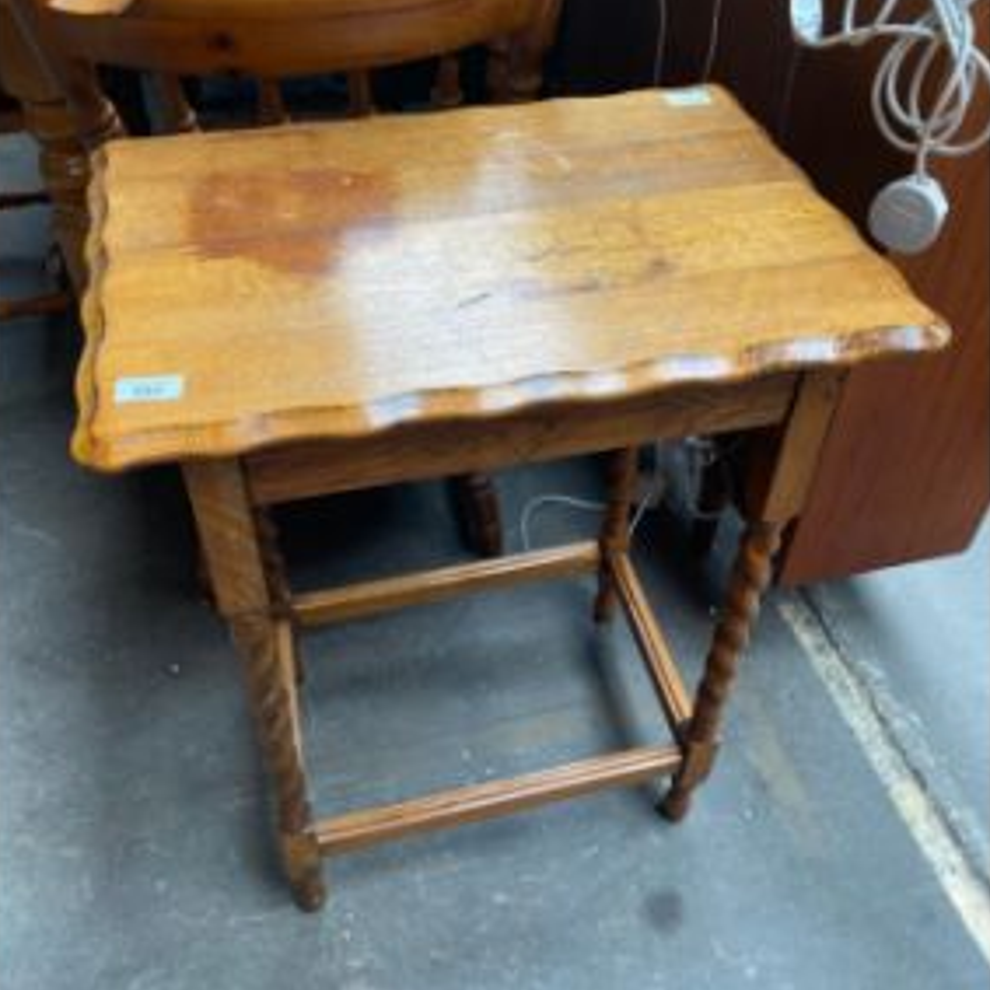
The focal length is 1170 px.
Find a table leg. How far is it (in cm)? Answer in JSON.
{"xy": [753, 564], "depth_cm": 111.3}
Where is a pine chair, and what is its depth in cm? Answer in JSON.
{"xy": [271, 50], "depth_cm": 99.4}
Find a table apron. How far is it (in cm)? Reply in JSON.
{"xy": [512, 439], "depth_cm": 89.8}
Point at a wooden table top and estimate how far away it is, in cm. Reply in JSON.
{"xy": [460, 271], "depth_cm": 90.8}
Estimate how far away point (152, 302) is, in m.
0.87
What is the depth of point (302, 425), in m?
0.79
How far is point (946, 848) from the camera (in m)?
1.42
